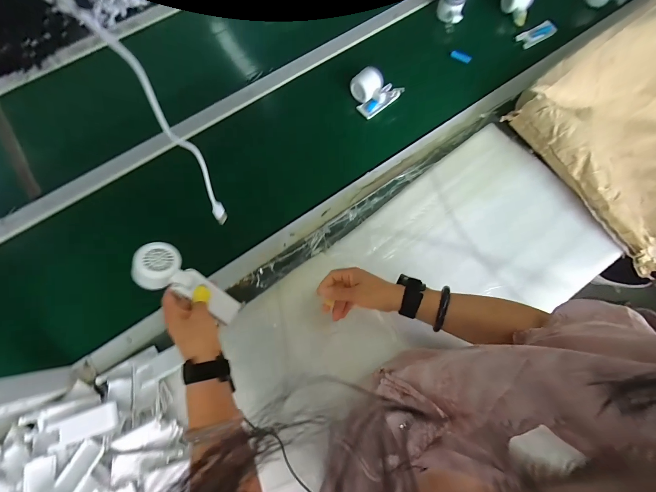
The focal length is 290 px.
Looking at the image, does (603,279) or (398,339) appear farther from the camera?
(603,279)

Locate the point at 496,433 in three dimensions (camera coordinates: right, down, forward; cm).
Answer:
(13.4, 15.0, 23.3)

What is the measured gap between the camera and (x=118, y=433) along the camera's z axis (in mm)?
469

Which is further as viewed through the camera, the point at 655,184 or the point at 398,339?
the point at 655,184

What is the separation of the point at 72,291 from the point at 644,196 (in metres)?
1.18

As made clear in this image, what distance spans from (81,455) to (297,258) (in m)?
0.46

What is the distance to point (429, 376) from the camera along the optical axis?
12.38 inches

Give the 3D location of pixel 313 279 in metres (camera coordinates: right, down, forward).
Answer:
(-0.029, 0.066, 0.578)

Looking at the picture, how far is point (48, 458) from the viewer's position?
450mm

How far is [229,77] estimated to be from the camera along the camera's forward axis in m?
0.81

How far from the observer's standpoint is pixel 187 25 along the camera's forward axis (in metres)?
0.74

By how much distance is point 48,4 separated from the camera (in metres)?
0.73

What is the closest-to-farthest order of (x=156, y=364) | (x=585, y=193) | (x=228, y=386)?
(x=228, y=386) → (x=156, y=364) → (x=585, y=193)

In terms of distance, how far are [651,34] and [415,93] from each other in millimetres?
504

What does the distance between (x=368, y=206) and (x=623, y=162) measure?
0.55 meters

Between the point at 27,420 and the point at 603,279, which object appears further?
the point at 603,279

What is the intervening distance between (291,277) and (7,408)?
1.444 feet

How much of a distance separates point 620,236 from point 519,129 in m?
0.29

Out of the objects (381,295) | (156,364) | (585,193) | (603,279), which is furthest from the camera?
(603,279)

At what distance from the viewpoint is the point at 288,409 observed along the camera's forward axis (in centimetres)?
54.0

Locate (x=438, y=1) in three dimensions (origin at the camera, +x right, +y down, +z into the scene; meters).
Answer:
(0.277, -0.612, 0.735)

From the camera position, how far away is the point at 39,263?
58.6cm

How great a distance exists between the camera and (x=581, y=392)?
210 mm
